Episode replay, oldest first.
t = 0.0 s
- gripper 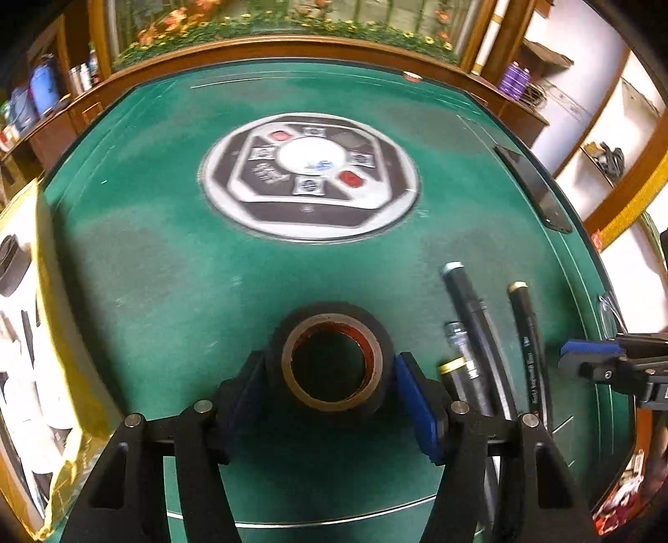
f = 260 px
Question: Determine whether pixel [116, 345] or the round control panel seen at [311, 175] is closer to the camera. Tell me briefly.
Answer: Pixel [116, 345], I think.

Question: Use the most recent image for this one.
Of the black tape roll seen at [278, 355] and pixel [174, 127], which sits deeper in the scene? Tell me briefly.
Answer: That's pixel [174, 127].

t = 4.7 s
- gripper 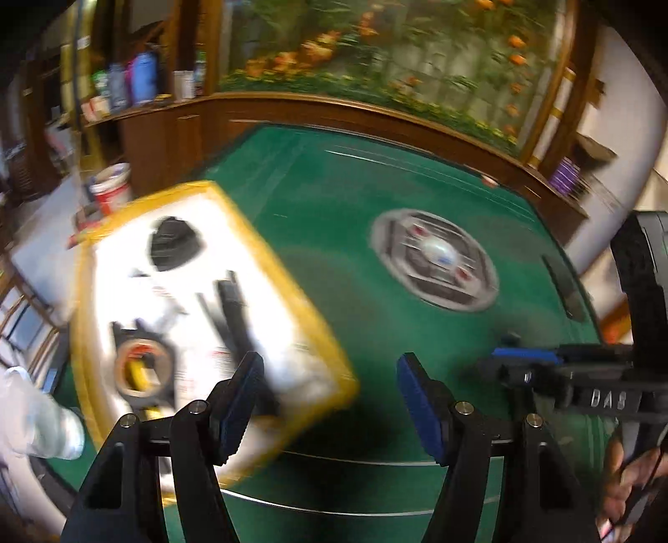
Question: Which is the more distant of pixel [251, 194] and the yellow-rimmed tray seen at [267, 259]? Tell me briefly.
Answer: Pixel [251, 194] is the farther one.

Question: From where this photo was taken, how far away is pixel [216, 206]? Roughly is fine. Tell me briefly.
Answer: Roughly 27 cm from the viewpoint.

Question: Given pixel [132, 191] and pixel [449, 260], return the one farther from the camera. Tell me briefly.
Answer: Looks like pixel [132, 191].

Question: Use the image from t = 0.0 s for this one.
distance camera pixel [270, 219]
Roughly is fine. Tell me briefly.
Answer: It's roughly 17 cm from the lens.

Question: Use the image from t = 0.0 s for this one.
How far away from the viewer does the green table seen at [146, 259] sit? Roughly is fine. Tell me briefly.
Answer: Roughly 14 cm.

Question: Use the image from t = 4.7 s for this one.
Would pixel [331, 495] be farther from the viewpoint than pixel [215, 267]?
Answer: nope

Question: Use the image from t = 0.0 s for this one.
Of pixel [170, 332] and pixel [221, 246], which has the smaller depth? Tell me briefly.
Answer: Pixel [170, 332] is closest.

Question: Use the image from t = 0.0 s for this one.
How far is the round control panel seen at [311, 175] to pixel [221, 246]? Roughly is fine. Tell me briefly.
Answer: The distance is about 9 cm.

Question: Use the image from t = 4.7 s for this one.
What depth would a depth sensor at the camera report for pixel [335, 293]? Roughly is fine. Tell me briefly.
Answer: About 26 cm.

